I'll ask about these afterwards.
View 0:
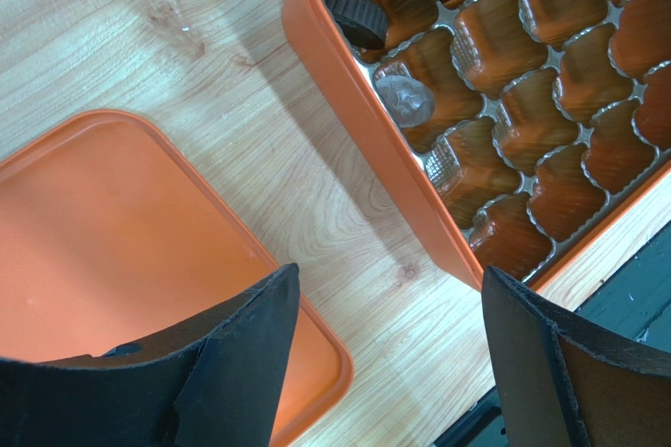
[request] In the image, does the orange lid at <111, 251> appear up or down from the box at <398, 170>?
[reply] Down.
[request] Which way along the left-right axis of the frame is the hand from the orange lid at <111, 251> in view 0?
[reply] Right.
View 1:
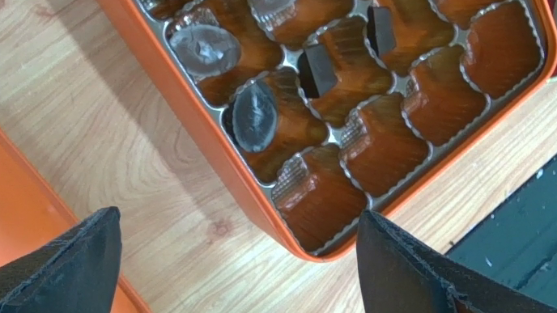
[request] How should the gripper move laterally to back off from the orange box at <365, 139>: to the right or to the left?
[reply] Left.
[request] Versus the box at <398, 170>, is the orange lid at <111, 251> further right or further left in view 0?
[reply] Left.
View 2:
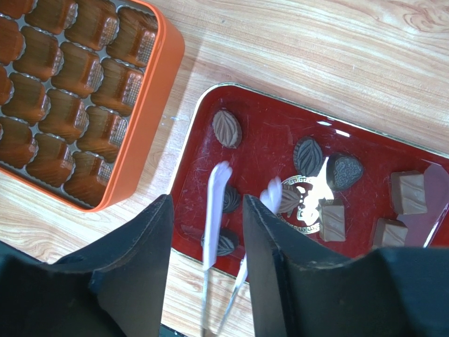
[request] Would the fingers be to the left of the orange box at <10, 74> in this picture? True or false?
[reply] False.
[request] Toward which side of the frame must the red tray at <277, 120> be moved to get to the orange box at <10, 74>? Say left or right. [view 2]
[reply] Left.
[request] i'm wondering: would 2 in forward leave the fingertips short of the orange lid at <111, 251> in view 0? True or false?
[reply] False.
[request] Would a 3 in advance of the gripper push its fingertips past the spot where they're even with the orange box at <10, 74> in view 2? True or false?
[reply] False.
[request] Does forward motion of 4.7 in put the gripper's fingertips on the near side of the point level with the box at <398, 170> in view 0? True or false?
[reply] False.
